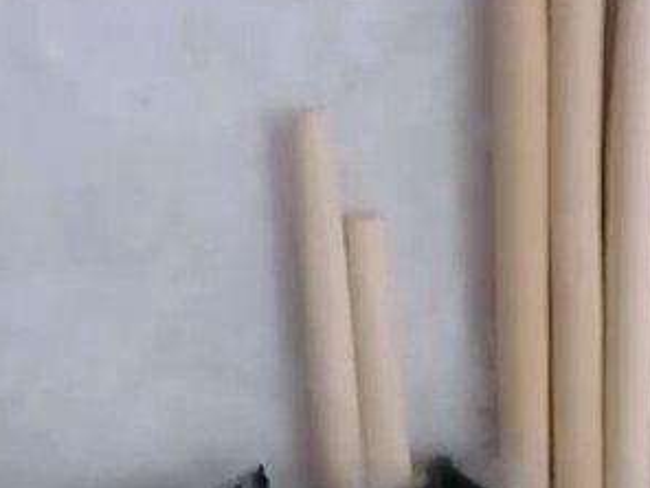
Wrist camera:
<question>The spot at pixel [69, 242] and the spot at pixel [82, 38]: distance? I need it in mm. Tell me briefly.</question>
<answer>Roughly 26 mm in a straight line.</answer>
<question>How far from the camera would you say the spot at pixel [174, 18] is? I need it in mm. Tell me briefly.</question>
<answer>Looks like 126 mm.</answer>
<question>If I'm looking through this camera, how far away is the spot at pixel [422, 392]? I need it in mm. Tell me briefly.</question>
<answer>Roughly 133 mm.</answer>
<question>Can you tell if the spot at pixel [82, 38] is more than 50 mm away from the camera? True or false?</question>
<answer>True</answer>
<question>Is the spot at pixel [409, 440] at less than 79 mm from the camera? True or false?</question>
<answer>False</answer>
